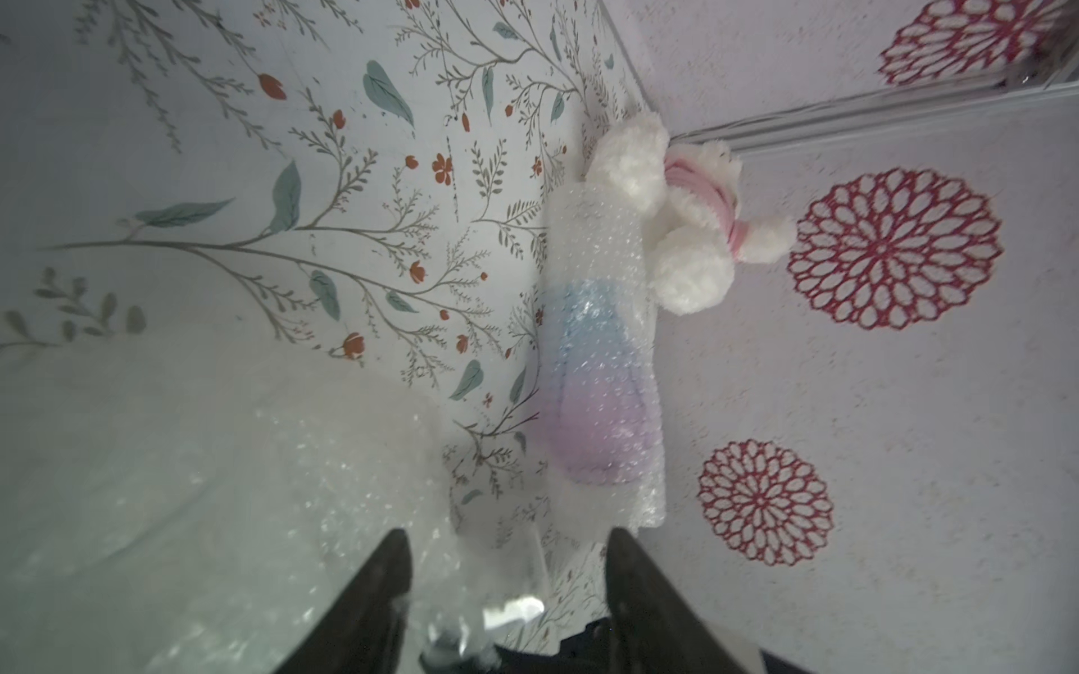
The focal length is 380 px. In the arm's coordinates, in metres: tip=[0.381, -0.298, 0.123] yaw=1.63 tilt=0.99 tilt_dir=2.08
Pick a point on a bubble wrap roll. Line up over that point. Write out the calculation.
Bubble wrap roll: at (601, 436)
Going straight down, the gripper lands at: (292, 441)
Error right in the image ≈ 0.188 m
Error up in the image ≈ -0.041 m
Image right, in the arm's axes = (cos(yaw), sin(yaw)) = (cos(1.63), sin(1.63)) = (-0.059, 0.998)
Image up, in the arm's axes = (-sin(yaw), cos(yaw)) = (-0.998, -0.059)
Move = error right * image right + error up * image up = 0.188 * (-0.059, 0.998) + (-0.041) * (-0.998, -0.059) = (0.030, 0.190) m
New position = tip + move = (0.381, -0.298) + (0.030, 0.190) = (0.411, -0.108) m
Length of the move = sqrt(0.030^2 + 0.190^2) = 0.192 m
Lined up already (within 0.02 m)? 0.192 >= 0.02, so no
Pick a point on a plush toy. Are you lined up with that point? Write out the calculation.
Plush toy: at (680, 181)
Going straight down, the gripper lands at: (292, 441)
Error right in the image ≈ 0.391 m
Error up in the image ≈ 0.177 m
Image right, in the arm's axes = (cos(yaw), sin(yaw)) = (cos(1.63), sin(1.63)) = (-0.059, 0.998)
Image up, in the arm's axes = (-sin(yaw), cos(yaw)) = (-0.998, -0.059)
Move = error right * image right + error up * image up = 0.391 * (-0.059, 0.998) + 0.177 * (-0.998, -0.059) = (-0.200, 0.380) m
New position = tip + move = (0.381, -0.298) + (-0.200, 0.380) = (0.181, 0.082) m
Length of the move = sqrt((-0.200)^2 + 0.380^2) = 0.429 m
Lined up (within 0.02 m)? 0.429 >= 0.02, so no
